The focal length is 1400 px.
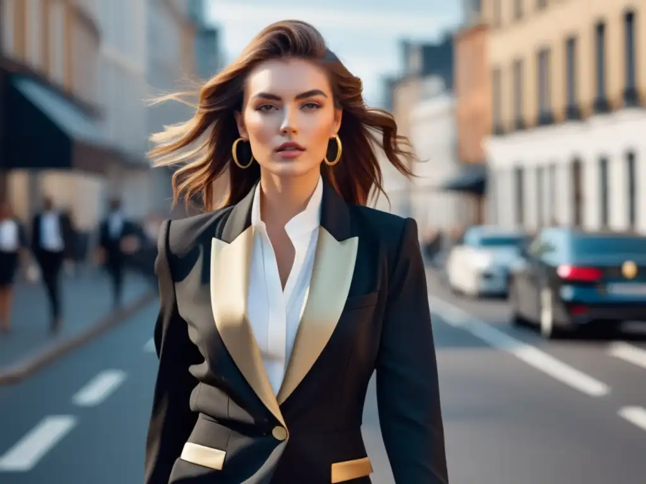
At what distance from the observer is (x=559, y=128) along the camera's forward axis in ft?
154

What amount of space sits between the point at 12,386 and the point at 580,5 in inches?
1423

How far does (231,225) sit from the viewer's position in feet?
9.96

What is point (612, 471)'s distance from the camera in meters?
7.80

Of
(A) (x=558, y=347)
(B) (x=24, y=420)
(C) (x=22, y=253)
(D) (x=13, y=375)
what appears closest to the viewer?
(B) (x=24, y=420)

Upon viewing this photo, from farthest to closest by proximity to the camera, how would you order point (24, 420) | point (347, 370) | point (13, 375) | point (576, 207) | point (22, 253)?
point (576, 207) > point (22, 253) > point (13, 375) > point (24, 420) > point (347, 370)

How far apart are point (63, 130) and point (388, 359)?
30.1 m

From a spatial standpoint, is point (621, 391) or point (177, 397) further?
point (621, 391)

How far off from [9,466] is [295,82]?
5.52 m

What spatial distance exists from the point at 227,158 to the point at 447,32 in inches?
3007

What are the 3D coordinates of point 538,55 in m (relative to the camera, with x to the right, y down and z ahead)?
(7.85, -6.82, 50.88)

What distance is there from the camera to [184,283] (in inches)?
118

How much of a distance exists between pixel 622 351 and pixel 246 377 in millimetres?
13008

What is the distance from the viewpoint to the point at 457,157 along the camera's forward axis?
70.3 m

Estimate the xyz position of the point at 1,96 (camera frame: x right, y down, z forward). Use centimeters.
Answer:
(-706, -320, 3067)

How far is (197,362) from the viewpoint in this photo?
305 centimetres

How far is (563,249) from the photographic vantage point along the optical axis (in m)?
16.6

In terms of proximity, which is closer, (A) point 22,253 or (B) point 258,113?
(B) point 258,113

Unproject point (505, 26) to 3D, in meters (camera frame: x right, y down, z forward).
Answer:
(7.21, -8.50, 55.06)

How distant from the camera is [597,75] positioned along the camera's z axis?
142ft

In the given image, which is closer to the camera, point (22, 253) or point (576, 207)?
point (22, 253)

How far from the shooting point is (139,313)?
910 inches

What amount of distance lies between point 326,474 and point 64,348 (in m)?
12.7
